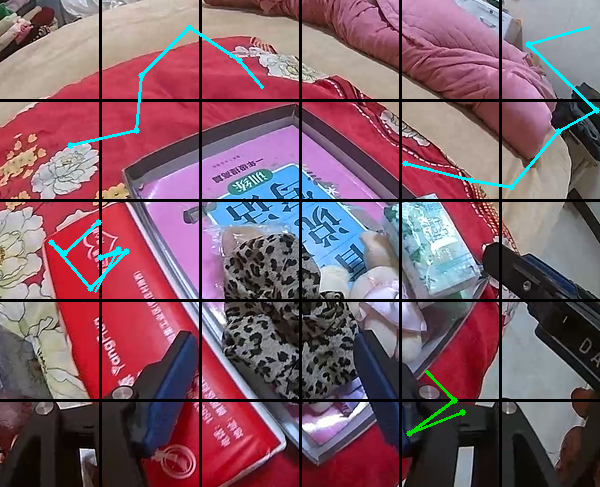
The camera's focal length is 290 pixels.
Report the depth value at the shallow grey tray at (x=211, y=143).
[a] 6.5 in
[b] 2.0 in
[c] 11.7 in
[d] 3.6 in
c
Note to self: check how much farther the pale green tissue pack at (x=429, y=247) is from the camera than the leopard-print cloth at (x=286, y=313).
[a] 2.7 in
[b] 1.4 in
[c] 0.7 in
b
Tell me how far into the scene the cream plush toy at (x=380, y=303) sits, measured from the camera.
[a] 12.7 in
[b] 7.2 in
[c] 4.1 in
b
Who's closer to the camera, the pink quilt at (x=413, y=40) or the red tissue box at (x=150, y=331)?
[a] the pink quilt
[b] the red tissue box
b
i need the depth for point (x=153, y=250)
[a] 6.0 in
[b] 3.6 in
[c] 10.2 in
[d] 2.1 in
a
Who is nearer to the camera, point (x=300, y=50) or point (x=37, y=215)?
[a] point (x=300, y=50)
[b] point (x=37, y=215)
b
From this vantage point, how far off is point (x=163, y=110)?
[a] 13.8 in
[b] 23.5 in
a
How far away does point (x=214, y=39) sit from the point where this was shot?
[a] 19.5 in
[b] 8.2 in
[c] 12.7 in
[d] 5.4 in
a
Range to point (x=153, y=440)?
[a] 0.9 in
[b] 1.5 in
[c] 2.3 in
c
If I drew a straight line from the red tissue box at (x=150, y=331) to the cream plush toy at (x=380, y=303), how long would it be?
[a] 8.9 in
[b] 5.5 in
b
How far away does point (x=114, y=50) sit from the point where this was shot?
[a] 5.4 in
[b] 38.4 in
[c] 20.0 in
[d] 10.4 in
c
